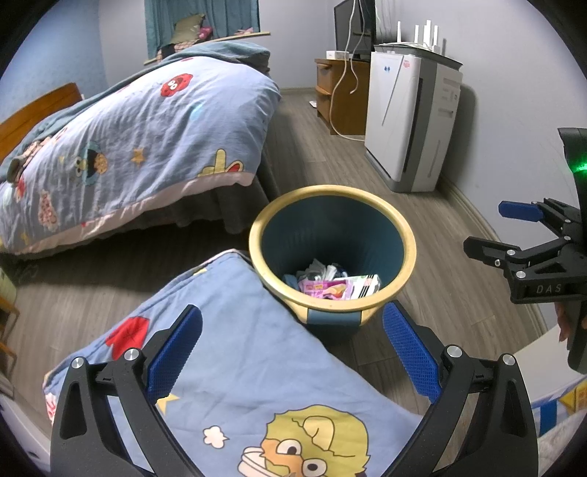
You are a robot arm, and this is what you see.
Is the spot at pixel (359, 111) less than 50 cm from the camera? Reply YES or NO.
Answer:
NO
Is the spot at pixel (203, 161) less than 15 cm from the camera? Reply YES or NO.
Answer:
NO
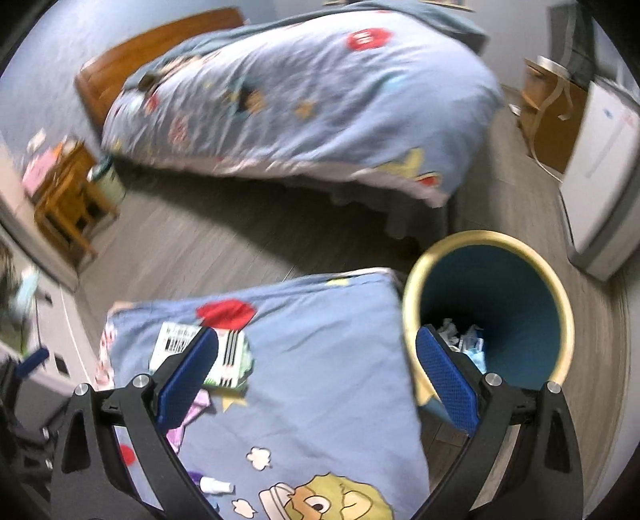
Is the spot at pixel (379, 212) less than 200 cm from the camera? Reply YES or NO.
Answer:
YES
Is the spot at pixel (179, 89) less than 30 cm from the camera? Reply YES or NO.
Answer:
NO
